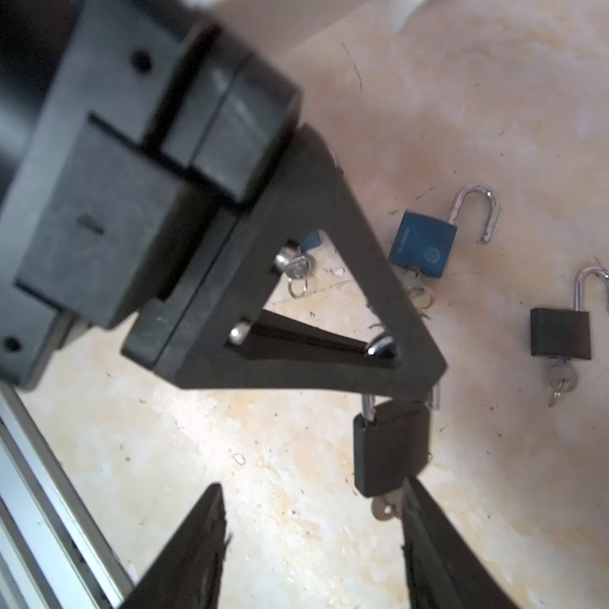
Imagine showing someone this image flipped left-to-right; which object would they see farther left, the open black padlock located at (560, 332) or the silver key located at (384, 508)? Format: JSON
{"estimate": "the open black padlock"}
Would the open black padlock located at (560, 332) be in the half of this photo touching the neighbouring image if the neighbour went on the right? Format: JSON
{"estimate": "yes"}
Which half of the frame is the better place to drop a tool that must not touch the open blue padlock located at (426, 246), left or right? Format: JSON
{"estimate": "left"}
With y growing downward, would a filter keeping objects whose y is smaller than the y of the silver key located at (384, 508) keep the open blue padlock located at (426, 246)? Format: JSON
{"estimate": "yes"}
